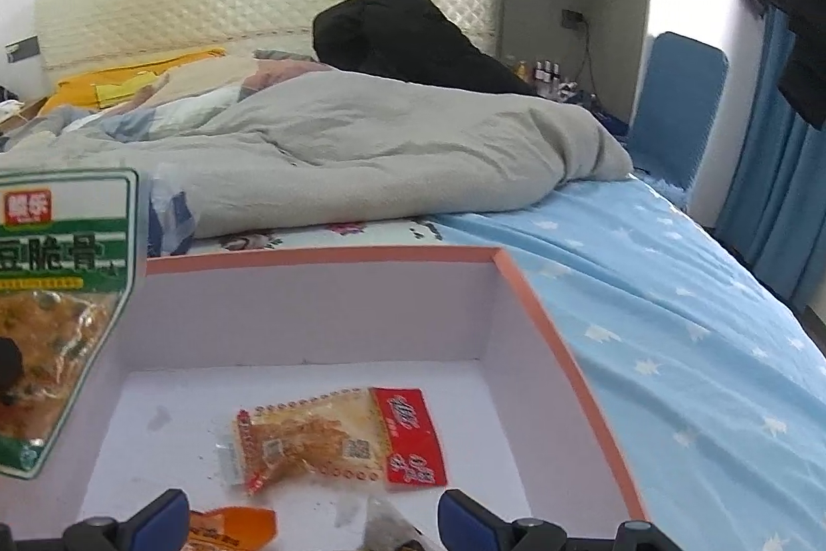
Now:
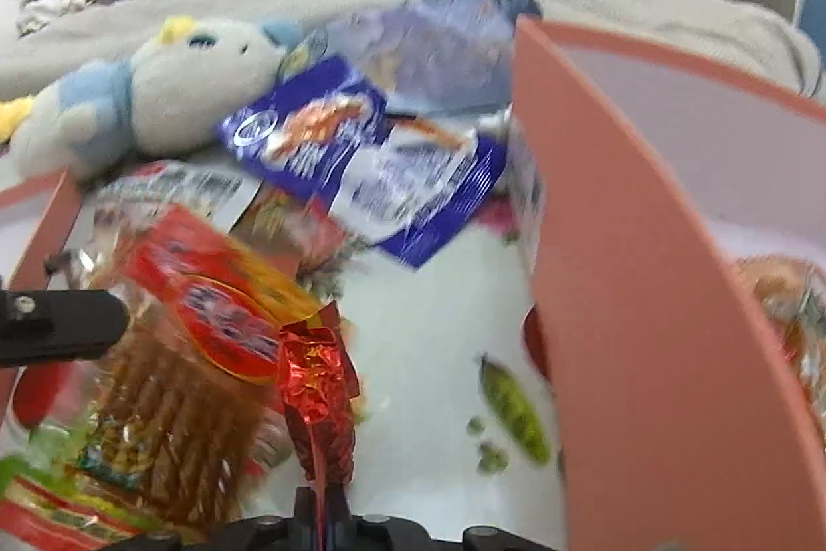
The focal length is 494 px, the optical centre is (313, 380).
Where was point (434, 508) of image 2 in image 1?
out of view
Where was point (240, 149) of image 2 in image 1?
out of view
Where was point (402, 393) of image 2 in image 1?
hidden
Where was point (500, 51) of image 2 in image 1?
hidden
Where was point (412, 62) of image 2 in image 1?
hidden
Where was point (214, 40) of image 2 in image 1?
out of view
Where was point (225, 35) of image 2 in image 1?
out of view
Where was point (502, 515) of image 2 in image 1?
out of view
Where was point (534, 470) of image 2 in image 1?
out of view
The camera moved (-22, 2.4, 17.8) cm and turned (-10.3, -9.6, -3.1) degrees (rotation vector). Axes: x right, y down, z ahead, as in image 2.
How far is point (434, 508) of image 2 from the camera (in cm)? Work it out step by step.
In image 1: out of view, so can't triangulate
Estimated depth ≈ 17.0 cm
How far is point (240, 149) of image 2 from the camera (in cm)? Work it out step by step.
In image 1: out of view, so can't triangulate
Estimated depth ≈ 30.7 cm
